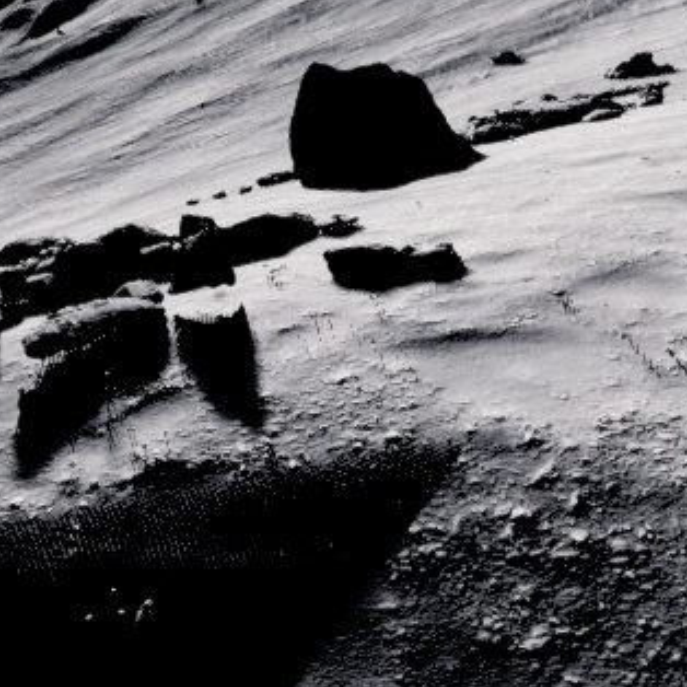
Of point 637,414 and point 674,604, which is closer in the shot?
point 674,604

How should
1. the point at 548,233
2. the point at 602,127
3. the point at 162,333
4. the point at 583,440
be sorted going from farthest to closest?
the point at 602,127, the point at 548,233, the point at 162,333, the point at 583,440

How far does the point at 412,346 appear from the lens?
218 inches

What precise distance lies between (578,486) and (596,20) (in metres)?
42.9

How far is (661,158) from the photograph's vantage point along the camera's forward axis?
414 inches

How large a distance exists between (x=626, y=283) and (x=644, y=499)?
9.37ft

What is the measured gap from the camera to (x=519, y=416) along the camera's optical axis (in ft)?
14.6

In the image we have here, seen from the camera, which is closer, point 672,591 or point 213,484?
point 672,591

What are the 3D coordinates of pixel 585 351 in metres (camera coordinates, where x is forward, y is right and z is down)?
(5.20, 1.59, 0.10)

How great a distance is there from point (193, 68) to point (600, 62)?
5239 cm

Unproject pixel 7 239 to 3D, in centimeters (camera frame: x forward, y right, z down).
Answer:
(3663, -1845, -570)

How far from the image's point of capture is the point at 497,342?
5.46 meters

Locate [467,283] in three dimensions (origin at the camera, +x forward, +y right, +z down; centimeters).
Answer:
(669, 103, -49)

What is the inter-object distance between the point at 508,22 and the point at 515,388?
48.3 metres

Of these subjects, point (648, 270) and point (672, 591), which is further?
point (648, 270)

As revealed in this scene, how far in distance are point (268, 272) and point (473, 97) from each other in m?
28.9

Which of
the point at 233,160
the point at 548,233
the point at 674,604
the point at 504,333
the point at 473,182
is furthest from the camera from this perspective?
the point at 233,160

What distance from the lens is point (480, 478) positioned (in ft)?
13.5

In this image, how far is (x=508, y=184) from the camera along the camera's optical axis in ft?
34.2

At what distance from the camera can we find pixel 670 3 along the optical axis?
39.8 metres

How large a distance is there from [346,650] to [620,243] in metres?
5.11

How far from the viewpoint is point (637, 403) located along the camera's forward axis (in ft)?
14.8

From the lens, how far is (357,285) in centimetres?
696
